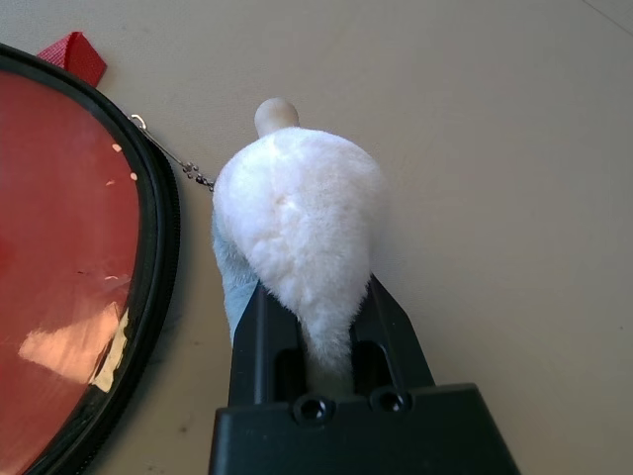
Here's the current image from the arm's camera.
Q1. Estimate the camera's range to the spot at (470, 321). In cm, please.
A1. 19.9 centimeters

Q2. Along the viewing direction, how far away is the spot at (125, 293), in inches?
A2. 6.2 inches

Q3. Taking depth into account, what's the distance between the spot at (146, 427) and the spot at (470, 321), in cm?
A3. 15.8 centimeters

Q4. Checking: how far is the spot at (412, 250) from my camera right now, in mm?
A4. 202 millimeters

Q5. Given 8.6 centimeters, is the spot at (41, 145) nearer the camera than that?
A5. No

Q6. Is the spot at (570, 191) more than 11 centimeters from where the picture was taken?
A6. Yes

